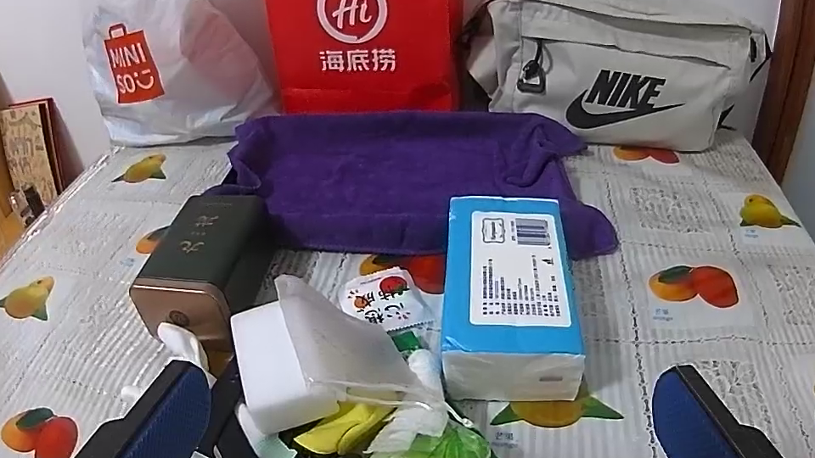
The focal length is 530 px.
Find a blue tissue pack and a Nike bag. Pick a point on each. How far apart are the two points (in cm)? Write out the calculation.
Blue tissue pack: at (508, 322), depth: about 31.7 cm
Nike bag: at (626, 69), depth: about 55.6 cm
Gap in the image plane: about 29.2 cm
Depth gap = 55.6 - 31.7 = 23.9 cm
Distance = sqrt(gap in the image plane^2 + depth gap^2) = sqrt(29.2^2 + 23.9^2) = 37.7 cm
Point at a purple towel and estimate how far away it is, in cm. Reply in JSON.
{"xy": [338, 181], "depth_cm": 55.3}
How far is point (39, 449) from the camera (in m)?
0.28
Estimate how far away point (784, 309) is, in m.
0.38
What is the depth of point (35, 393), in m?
0.32
